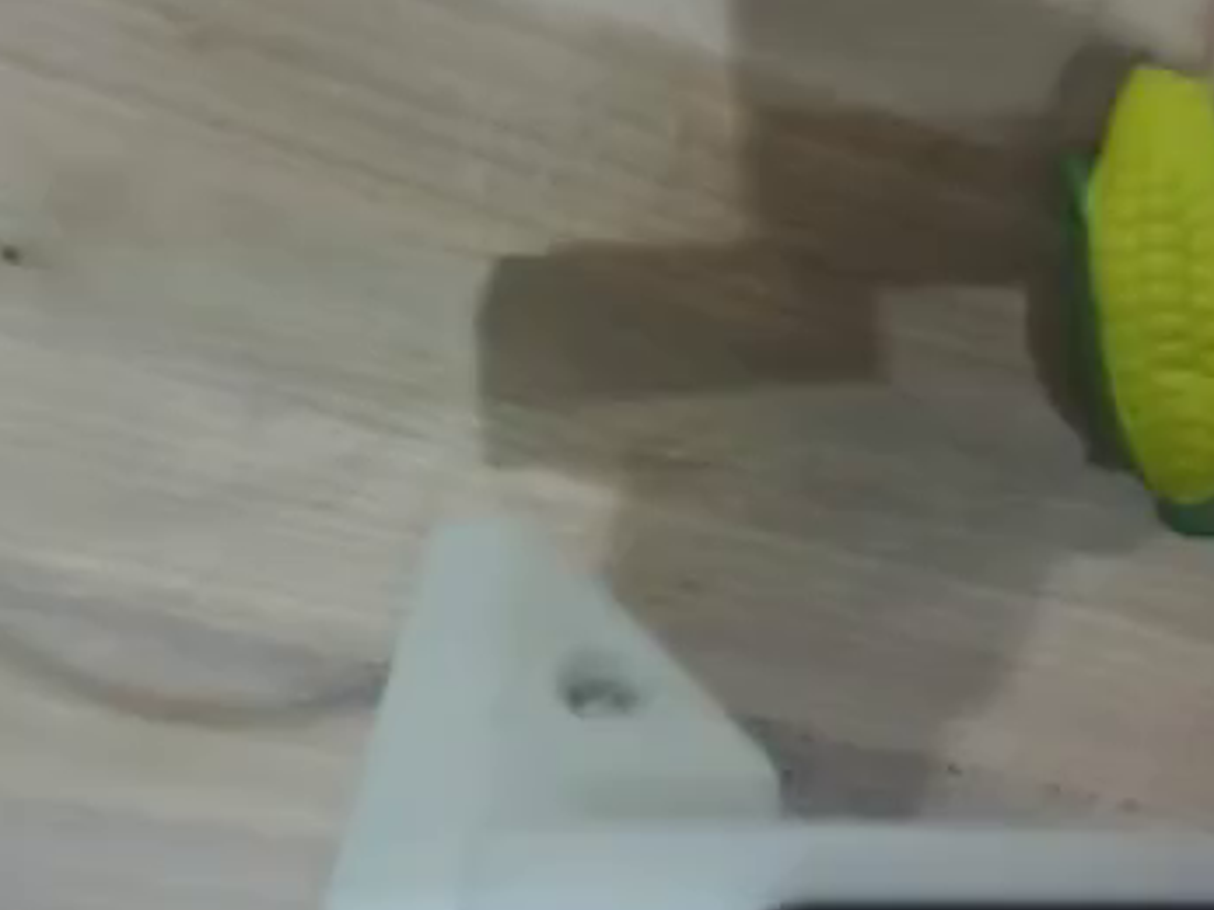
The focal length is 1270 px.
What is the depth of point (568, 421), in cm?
26.0
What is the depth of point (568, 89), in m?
0.239
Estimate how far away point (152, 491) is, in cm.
25.3
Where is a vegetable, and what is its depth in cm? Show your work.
Pixel: (1173, 292)
Opposite edges: (1158, 66), (1197, 533)
Size in pixels = √((1197 - 1158)² + (533 - 66)²) = 469 px
Physical size ≈ 9.3 cm
Distance from the camera = focal length · physical size / size in pixels = 1270 · 9.3 / 469 = 25.2 cm
